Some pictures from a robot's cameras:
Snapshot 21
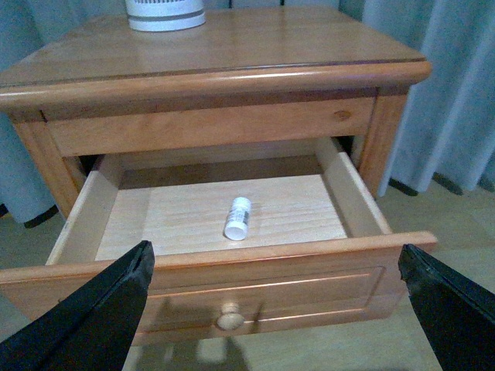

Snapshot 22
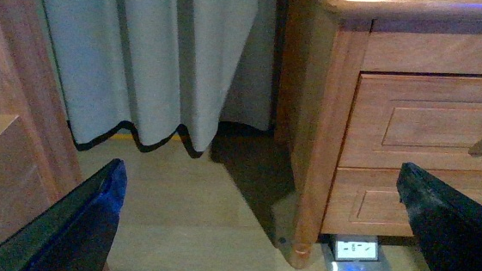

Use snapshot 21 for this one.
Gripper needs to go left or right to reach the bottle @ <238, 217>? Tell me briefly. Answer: Measured against the claw, the bottle @ <238, 217> lies left.
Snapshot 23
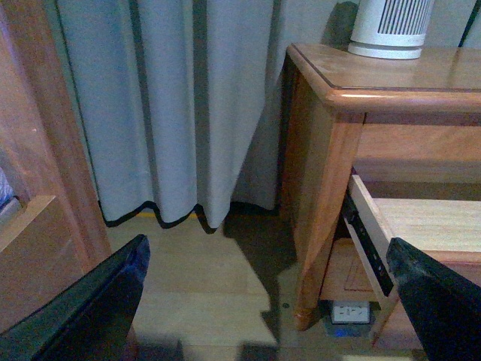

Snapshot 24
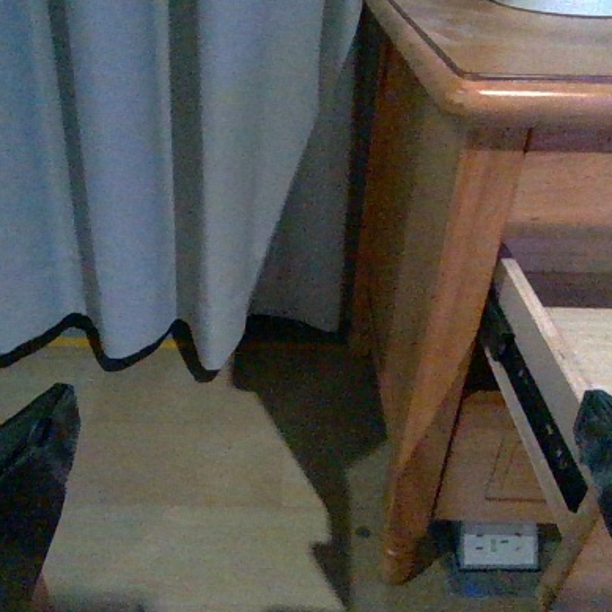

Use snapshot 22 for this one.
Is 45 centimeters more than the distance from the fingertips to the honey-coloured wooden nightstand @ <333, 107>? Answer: yes
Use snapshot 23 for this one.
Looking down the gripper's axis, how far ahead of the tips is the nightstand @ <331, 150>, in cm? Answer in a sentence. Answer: The approach depth from the fingertips to the nightstand @ <331, 150> is about 28.2 centimeters.
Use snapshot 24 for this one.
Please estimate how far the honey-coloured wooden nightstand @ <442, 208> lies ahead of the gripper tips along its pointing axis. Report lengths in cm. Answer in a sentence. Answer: Measured along the approach axis, the fingertips are short of the honey-coloured wooden nightstand @ <442, 208> by 30.1 centimeters.
